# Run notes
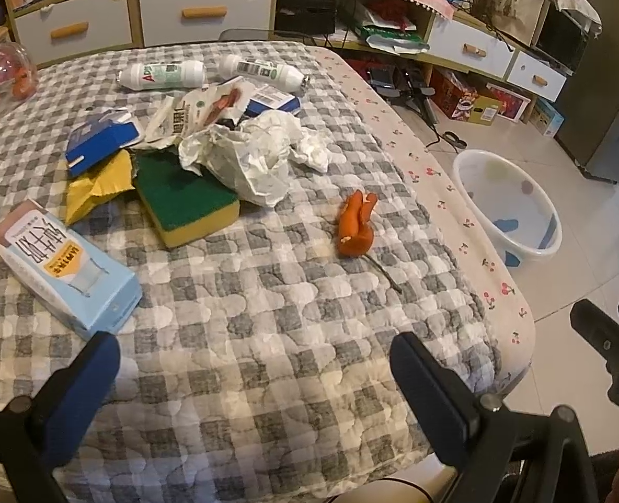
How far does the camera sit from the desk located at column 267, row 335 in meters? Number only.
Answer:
0.196
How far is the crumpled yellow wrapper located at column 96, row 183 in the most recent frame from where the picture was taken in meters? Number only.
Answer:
0.177
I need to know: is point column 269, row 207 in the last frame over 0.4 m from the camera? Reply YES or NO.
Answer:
NO
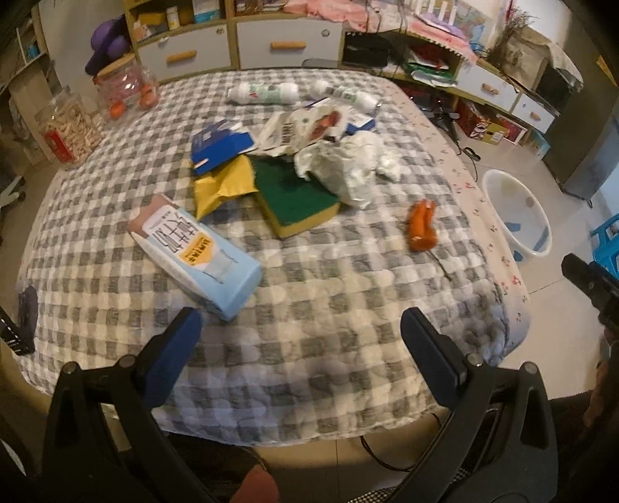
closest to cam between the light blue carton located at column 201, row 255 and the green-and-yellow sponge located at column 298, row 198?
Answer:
light blue carton
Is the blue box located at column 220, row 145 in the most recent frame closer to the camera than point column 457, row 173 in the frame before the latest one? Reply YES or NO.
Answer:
YES
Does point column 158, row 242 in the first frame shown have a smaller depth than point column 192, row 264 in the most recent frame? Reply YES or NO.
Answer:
NO
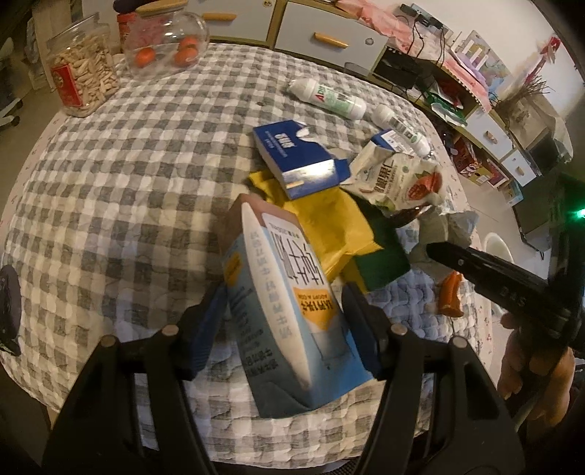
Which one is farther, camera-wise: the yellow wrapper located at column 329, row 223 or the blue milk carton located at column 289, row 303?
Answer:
yellow wrapper
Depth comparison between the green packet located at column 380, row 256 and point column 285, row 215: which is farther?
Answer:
green packet located at column 380, row 256
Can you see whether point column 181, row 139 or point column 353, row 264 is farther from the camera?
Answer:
point column 181, row 139
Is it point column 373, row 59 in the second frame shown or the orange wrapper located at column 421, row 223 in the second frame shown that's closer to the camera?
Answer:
orange wrapper located at column 421, row 223 in the second frame shown
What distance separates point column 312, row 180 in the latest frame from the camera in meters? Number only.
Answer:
0.176
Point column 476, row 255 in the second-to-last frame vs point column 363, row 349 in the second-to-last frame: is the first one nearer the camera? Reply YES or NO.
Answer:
NO
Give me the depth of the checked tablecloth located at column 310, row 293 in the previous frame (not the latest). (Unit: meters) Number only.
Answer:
0.195
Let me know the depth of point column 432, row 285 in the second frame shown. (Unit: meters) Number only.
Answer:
0.199
